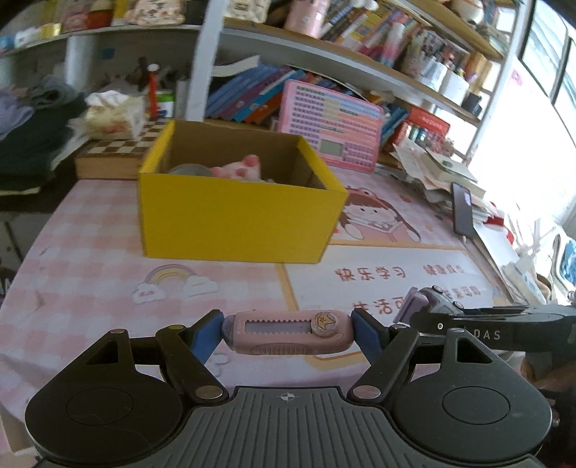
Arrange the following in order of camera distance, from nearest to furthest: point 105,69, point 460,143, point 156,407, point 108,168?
point 156,407, point 108,168, point 105,69, point 460,143

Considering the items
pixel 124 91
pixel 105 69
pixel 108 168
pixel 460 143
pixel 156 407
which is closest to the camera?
pixel 156 407

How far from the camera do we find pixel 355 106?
686mm

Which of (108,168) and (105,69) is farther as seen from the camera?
(105,69)

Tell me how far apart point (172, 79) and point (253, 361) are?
77.5 centimetres

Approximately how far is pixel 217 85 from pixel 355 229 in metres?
0.54

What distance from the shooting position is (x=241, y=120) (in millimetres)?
691

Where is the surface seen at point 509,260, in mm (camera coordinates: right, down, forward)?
(649, 35, 597)

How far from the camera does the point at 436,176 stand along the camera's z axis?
0.68m

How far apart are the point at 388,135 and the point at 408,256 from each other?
0.53 metres

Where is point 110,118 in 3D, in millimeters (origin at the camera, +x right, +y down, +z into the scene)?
(-343, -250, 387)

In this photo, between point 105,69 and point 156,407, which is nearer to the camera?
point 156,407

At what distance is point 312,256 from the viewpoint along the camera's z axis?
37.4 cm

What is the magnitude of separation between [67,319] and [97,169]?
1.008 ft

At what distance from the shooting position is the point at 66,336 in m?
0.19

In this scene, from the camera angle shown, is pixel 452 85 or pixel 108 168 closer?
pixel 108 168

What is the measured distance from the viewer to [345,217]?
51.5cm

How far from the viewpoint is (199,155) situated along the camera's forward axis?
17.25 inches

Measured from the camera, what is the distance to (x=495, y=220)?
0.93 meters

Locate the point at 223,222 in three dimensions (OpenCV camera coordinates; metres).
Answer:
(-0.075, -0.029, 0.299)

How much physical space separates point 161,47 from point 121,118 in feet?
1.60

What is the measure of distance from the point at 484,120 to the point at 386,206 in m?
0.61

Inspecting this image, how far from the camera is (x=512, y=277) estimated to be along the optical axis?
50.4 centimetres
